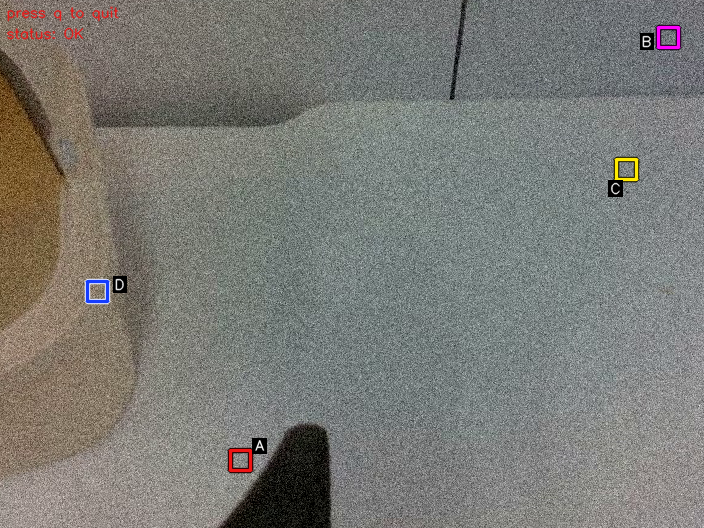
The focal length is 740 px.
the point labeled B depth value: 60.6 cm.
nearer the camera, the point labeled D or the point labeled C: The point labeled D.
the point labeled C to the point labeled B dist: 11.4 cm.
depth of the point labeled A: 45.2 cm.
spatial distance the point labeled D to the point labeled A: 14.7 cm.
